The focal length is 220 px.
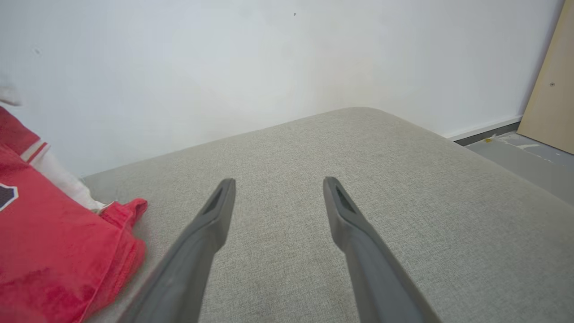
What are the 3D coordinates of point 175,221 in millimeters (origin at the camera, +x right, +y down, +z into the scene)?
(-126, 47, 241)

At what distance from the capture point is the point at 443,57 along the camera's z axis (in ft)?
2.005

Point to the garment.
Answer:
(54, 251)

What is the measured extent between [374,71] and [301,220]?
21.70 inches

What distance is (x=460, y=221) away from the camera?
0.639ft

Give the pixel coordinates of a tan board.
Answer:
(551,76)

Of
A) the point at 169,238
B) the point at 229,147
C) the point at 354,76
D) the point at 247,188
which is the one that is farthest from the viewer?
the point at 354,76

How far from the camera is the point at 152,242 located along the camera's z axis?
22.2 centimetres

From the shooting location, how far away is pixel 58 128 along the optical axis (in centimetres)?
49.8

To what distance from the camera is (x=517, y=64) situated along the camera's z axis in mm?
674

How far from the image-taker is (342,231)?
8.3 centimetres

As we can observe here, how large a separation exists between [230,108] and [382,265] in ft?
1.874

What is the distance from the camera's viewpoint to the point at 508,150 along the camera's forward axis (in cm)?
70.5

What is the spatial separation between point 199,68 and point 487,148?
94.2 centimetres

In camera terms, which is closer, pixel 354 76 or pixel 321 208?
pixel 321 208

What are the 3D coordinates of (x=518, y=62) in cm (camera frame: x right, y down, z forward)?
(74.9, -38.4, 67.0)

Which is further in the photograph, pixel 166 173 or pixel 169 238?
pixel 166 173

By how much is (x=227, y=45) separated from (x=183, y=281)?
0.564 m

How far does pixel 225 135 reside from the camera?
0.595 meters
